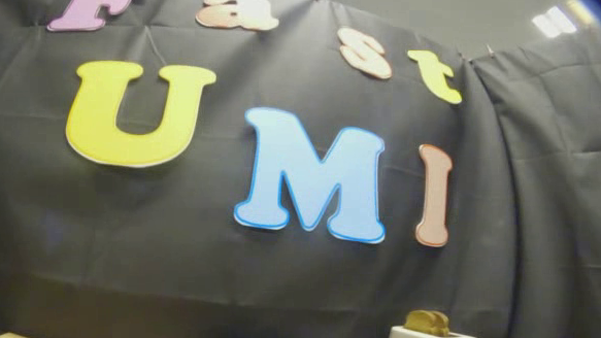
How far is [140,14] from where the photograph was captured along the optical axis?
932 mm

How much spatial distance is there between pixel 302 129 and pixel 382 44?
24.68 inches

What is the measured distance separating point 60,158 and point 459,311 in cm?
121.6

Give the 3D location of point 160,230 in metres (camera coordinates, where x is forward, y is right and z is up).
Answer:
(0.657, -0.304, -0.149)

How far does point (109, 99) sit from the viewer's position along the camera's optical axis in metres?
0.742

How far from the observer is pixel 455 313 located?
0.854m

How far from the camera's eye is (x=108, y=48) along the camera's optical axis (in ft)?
2.701

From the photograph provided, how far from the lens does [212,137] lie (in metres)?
0.790

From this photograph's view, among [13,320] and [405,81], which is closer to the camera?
[13,320]

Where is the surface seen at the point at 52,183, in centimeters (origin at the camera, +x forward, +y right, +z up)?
(59.7, -55.6, -1.3)

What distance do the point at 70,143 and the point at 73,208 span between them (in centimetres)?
18.9

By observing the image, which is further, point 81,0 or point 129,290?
point 81,0

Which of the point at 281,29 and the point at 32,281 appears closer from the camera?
the point at 32,281

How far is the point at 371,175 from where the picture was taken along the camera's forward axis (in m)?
0.879

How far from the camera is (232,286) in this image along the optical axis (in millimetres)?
658

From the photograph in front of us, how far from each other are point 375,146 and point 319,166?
0.203 meters

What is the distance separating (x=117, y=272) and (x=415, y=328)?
725mm

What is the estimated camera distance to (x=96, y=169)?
0.651 metres

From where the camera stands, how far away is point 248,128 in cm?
83.4

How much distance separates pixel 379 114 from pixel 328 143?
23.8cm

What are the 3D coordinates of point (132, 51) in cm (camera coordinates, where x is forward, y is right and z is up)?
(84.7, -45.2, 43.0)
